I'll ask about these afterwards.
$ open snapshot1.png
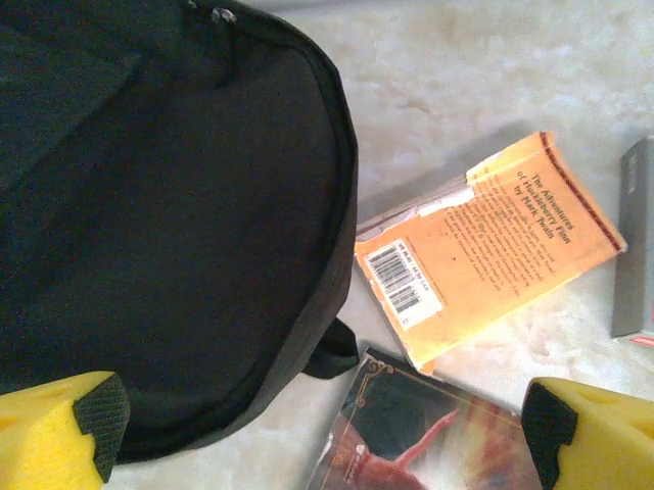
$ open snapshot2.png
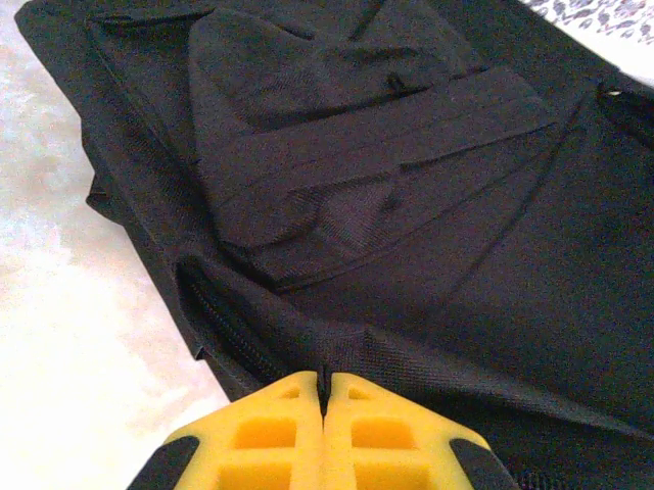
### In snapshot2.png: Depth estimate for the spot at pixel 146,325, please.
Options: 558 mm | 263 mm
263 mm

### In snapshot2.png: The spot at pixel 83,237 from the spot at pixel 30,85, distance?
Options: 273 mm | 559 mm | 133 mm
133 mm

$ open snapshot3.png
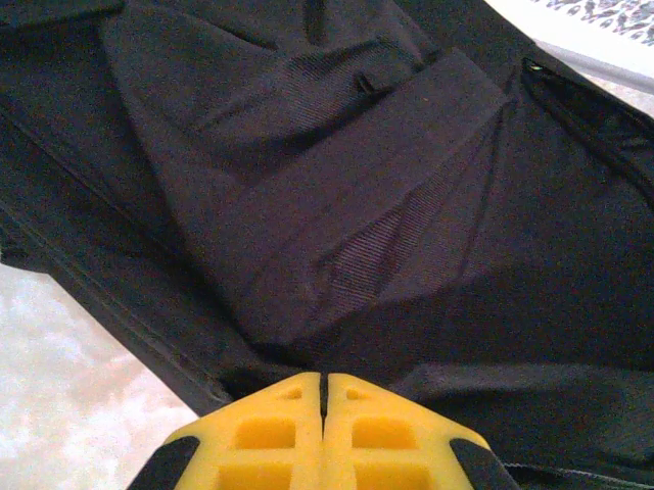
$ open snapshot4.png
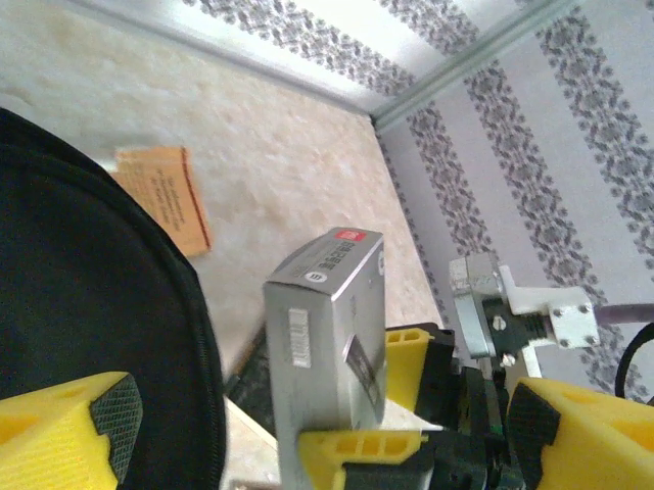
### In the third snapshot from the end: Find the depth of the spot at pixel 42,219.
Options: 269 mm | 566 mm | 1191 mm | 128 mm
269 mm

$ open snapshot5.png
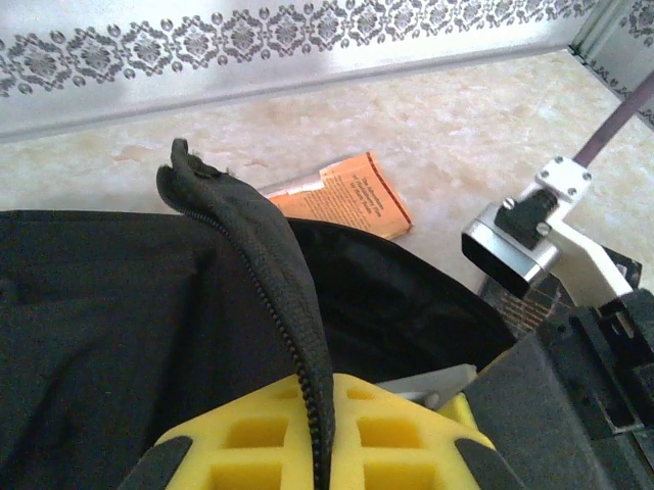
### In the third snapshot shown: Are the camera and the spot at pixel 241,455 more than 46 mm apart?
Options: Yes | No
Yes

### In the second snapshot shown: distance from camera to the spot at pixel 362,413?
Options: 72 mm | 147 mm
72 mm

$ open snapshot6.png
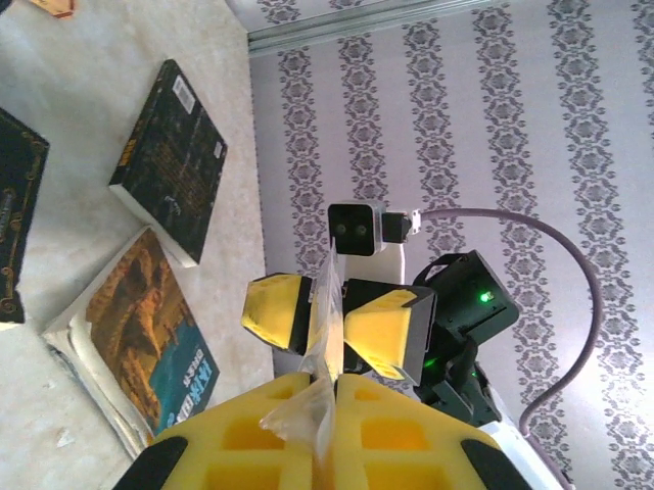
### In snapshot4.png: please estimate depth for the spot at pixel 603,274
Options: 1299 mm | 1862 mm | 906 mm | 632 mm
632 mm

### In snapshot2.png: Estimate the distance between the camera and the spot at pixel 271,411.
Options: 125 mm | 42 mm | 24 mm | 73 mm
73 mm

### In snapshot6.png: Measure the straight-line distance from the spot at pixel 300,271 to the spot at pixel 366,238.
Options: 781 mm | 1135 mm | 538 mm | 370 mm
538 mm

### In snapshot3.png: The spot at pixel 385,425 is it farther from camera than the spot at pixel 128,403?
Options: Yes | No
No

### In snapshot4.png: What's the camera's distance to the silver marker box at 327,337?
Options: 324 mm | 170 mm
170 mm

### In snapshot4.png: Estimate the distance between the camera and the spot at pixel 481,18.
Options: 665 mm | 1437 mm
665 mm

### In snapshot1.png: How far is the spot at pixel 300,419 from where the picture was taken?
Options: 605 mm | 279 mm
279 mm

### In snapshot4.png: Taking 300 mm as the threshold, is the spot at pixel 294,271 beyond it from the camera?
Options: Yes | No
No

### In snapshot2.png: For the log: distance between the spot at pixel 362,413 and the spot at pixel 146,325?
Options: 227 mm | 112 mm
227 mm

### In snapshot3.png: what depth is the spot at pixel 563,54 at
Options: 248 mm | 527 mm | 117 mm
527 mm

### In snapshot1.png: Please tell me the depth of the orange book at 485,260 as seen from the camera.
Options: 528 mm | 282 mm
282 mm

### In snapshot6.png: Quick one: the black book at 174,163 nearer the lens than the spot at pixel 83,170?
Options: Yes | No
No

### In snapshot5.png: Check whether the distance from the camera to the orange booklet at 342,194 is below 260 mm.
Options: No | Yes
No

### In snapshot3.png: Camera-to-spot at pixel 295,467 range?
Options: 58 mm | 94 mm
58 mm

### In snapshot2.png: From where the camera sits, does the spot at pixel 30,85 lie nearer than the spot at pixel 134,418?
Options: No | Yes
No

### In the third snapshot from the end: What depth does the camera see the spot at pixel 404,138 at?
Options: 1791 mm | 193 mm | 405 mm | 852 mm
852 mm

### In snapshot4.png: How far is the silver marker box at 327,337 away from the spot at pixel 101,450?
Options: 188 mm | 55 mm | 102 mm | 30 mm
102 mm

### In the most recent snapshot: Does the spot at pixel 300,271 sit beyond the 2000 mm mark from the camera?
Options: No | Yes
No

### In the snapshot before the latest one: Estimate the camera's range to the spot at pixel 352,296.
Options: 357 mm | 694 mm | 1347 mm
357 mm

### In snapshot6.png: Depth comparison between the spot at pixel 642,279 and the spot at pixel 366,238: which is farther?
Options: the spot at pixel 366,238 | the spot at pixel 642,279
the spot at pixel 642,279

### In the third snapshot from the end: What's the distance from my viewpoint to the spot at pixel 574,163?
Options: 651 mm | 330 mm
651 mm

